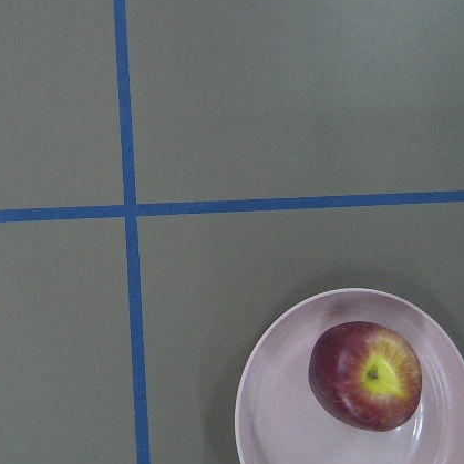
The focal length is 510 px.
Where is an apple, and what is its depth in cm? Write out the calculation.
Position in the image: (363, 368)
Edges: (309, 366), (421, 384)
Apparent size = sqrt((421 - 309)**2 + (384 - 366)**2) = 113 px
Physical size ~ 8.0 cm
Distance = focal length * physical size / apparent size = 510 * 8.0 / 113 = 36.1 cm
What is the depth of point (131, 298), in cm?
39.8
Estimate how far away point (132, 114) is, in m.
0.416
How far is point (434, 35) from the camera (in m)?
0.464
